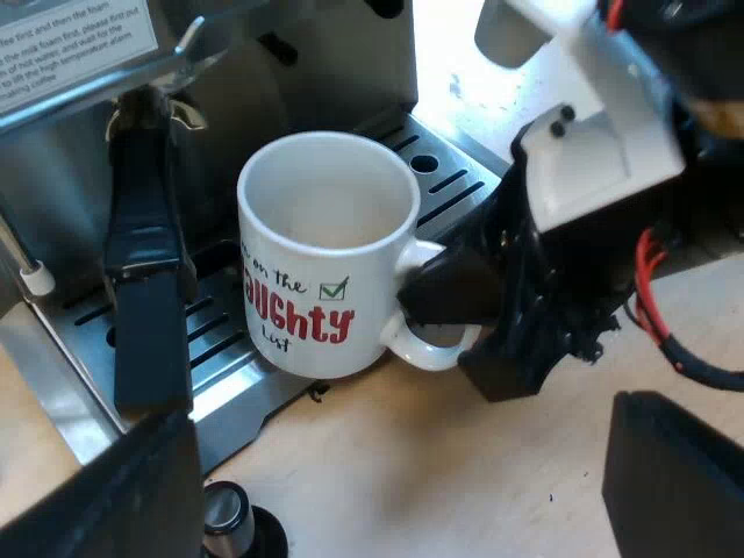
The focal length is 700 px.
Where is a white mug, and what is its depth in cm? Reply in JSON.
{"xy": [329, 202], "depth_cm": 35.9}
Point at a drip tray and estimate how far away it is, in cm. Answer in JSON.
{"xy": [241, 388], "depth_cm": 36.8}
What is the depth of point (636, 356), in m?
0.451
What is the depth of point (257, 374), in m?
0.373
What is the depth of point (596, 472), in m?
0.399
